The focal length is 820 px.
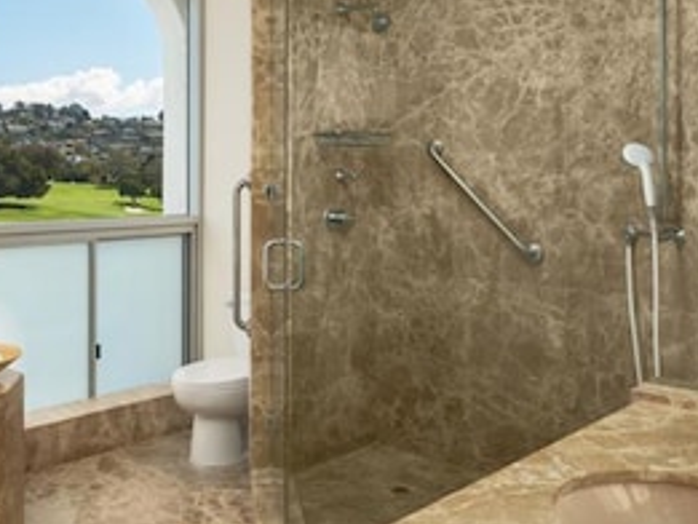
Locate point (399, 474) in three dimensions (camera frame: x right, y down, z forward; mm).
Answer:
(163, 817, 3421)

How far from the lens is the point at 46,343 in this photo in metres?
3.90

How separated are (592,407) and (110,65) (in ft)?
8.91

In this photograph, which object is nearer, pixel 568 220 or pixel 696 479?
pixel 696 479

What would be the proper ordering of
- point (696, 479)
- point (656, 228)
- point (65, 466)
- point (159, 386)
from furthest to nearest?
point (159, 386) > point (65, 466) > point (656, 228) > point (696, 479)

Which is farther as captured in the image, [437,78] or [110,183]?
[110,183]

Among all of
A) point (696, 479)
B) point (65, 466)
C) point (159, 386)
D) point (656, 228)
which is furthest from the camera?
point (159, 386)

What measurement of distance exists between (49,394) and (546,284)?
235cm

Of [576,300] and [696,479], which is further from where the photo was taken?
[576,300]

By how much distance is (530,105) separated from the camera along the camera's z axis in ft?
10.5

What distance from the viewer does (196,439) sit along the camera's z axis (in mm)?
3768

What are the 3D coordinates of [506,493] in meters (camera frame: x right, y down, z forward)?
(0.22, 0.34, 1.34)

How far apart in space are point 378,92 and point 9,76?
1.76 metres

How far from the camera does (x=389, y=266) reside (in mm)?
3482

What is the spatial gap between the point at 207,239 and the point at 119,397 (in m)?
1.03

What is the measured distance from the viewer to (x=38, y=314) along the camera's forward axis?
3846mm

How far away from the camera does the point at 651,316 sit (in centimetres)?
297

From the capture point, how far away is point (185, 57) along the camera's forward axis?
445 centimetres

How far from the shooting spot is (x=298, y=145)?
123 inches

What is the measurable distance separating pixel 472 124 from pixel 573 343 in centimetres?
89

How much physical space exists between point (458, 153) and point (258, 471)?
1460 mm

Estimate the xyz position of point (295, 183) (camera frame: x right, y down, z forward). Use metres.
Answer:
(-0.22, -0.30, 3.11)

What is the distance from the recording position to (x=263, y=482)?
3.11 m
